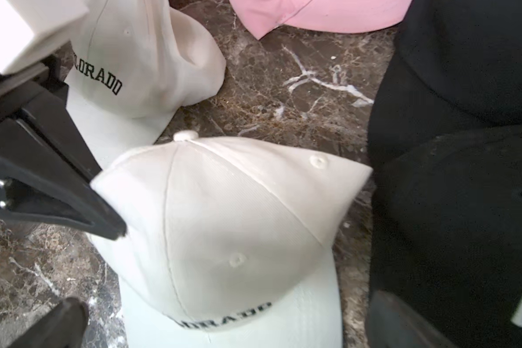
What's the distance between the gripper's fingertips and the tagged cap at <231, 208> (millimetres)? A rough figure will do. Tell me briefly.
The tagged cap at <231, 208> is located 48 mm from the end effector's fingertips.

